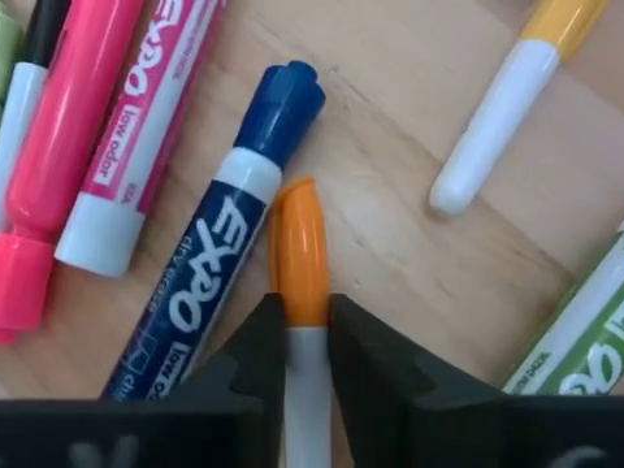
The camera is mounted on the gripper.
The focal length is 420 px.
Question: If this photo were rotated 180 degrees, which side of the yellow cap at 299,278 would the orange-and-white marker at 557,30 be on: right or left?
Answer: left

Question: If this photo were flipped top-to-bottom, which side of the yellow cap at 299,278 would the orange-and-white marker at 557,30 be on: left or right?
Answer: right

